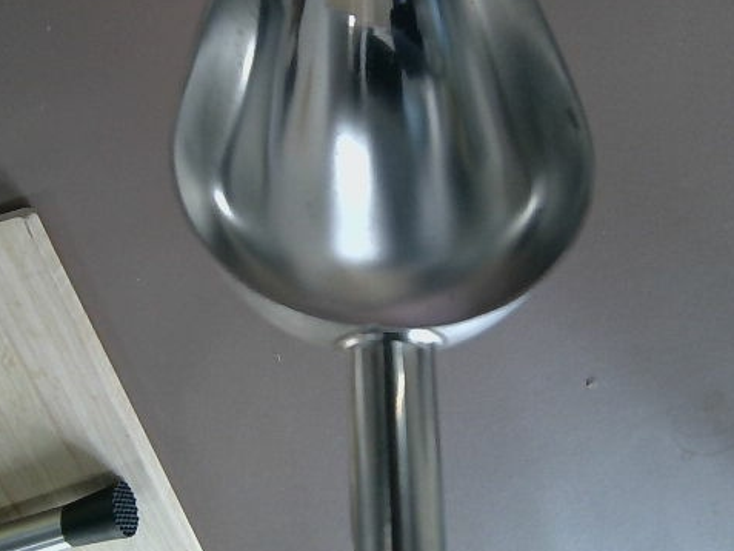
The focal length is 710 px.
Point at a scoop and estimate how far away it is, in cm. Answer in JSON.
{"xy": [383, 157], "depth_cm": 12.8}
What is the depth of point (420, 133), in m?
0.129
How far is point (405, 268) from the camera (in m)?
0.125
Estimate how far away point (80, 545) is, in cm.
40.9
